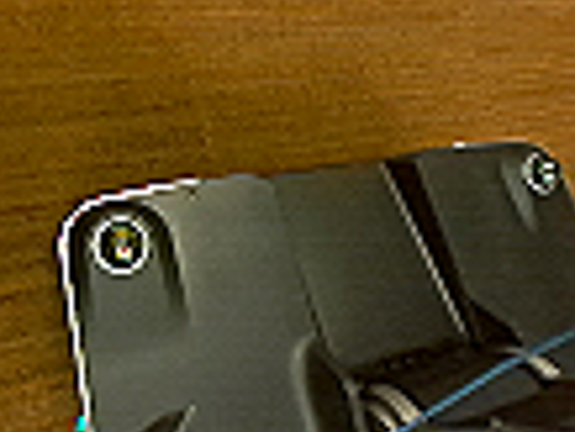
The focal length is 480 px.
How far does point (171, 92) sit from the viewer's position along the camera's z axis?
73.4cm

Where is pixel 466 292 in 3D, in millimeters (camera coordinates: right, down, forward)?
(204, 88, 559)

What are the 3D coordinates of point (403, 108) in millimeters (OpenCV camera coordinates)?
(179, -168, 759)

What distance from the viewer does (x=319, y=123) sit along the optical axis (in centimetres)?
71.1

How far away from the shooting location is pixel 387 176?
0.641 metres

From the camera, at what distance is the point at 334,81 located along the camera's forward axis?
763 mm

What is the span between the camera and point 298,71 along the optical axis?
776 mm

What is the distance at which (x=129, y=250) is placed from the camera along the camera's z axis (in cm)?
44.6

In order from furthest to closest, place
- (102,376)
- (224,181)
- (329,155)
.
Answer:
(329,155)
(224,181)
(102,376)

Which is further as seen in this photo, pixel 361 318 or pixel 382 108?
pixel 382 108

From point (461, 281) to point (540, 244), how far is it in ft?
0.459

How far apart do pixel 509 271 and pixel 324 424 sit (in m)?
0.303

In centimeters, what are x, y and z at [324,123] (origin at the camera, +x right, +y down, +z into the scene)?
(5.3, -13.6, 71.2)

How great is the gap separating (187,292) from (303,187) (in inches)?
8.69

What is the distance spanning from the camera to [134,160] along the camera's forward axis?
2.046 feet

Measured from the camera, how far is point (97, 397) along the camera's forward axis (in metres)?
0.408

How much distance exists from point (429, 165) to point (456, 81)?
35.9cm

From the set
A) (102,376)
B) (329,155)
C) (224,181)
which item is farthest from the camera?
(329,155)

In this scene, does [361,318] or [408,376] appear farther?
[361,318]

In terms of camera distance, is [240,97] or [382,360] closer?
[382,360]

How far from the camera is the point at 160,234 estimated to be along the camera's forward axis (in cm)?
46.8

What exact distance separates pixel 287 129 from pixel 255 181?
19.8 cm

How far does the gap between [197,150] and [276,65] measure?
221 mm
